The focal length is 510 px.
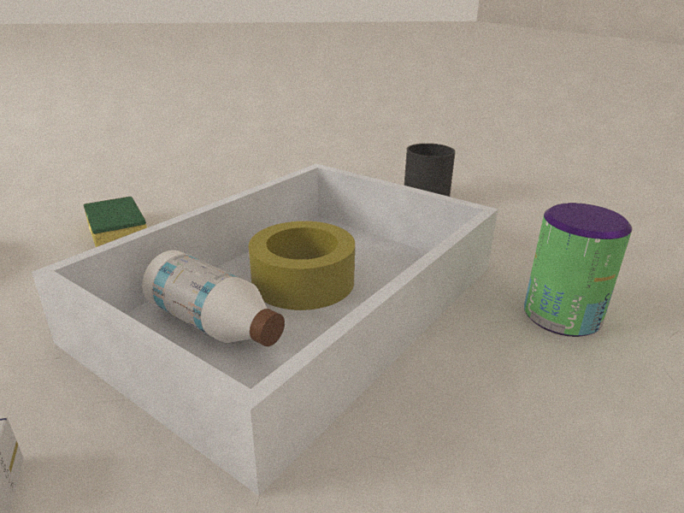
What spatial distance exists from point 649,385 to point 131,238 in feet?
1.576

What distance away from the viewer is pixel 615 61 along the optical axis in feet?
7.661

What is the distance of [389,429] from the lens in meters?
0.377

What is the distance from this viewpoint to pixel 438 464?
350mm

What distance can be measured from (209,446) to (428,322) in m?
0.236

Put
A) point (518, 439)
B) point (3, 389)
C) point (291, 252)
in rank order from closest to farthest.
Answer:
1. point (518, 439)
2. point (3, 389)
3. point (291, 252)

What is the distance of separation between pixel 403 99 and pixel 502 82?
1.666 ft

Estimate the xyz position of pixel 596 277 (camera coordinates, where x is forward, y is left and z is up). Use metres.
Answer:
(0.446, -0.224, -0.018)

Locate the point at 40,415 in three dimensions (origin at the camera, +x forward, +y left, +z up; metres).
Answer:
(0.385, 0.229, -0.121)

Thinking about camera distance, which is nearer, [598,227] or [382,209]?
[598,227]

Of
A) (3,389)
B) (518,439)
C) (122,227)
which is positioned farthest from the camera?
(122,227)

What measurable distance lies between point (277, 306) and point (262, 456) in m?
0.211

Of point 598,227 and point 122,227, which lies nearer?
point 598,227

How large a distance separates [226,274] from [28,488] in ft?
0.690

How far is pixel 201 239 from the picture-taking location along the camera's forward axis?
55.3cm

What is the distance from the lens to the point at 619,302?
1.758ft

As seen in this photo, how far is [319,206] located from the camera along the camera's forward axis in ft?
2.321

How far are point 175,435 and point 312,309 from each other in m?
0.185

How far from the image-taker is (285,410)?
323mm

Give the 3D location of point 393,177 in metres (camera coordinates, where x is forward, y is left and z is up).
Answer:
(0.878, -0.090, 0.137)

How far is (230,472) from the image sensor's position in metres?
0.339

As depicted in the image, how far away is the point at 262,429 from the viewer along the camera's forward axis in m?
0.307
